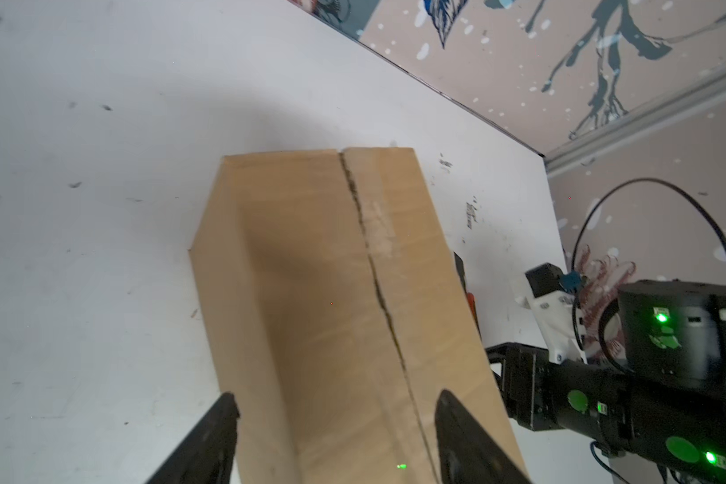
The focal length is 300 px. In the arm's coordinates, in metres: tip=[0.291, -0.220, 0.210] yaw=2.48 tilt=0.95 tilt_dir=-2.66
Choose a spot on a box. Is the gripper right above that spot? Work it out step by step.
Box: at (343, 334)
Spot straight below the gripper: (286, 393)
Offset right in the image ≈ 0.028 m
Offset up in the image ≈ 0.023 m
Image right, in the arm's axes = (cos(yaw), sin(yaw)) = (cos(2.48), sin(2.48)) = (-0.789, 0.614)
Image up, in the arm's axes = (-sin(yaw), cos(yaw)) = (-0.614, -0.789)
Move = offset right × image right + offset up × image up = 0.028 × (-0.789, 0.614) + 0.023 × (-0.614, -0.789) = (-0.036, -0.001) m
Target = tip + move = (0.291, -0.220) + (-0.036, -0.001) = (0.255, -0.221) m
Length of the move = √((-0.036)² + (-0.001)²) = 0.036 m
Lined up (within 0.02 m)? 0.036 ≥ 0.02, so no
